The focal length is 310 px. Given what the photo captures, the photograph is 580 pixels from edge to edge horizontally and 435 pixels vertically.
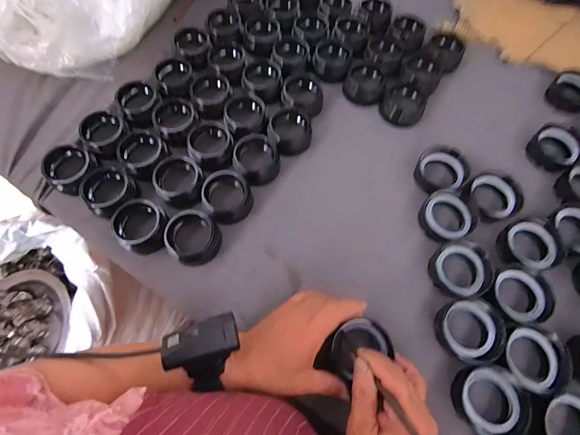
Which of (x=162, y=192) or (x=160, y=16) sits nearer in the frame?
(x=162, y=192)

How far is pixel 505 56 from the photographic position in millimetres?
537

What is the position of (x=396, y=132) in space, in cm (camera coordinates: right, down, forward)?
(16.9, -13.6, 49.1)

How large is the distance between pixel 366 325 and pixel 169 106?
1.325 feet

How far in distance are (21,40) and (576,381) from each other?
0.903m

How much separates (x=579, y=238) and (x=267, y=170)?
436 mm

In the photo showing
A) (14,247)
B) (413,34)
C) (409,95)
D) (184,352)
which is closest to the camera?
(184,352)

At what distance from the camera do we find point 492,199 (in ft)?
1.429

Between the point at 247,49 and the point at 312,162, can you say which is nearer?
the point at 312,162

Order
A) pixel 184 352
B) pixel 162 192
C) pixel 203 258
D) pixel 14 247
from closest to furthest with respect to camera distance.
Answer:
pixel 184 352, pixel 203 258, pixel 162 192, pixel 14 247

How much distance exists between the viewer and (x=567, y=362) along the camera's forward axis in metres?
0.338

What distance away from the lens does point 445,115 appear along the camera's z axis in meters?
0.499

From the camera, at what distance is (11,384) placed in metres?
0.248

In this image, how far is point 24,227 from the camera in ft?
2.168

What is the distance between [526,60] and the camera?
536 millimetres

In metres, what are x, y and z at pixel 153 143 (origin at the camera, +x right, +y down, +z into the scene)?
(-0.192, -0.105, 0.433)

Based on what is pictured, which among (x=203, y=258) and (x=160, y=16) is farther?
(x=160, y=16)

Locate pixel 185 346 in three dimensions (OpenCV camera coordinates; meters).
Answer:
(-0.095, 0.117, 0.282)

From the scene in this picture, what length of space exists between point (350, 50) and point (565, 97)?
1.178 feet

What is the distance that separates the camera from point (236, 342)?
0.293 meters

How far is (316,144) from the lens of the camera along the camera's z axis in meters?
0.470

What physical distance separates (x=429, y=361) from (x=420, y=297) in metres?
0.074

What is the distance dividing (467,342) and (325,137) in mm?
334
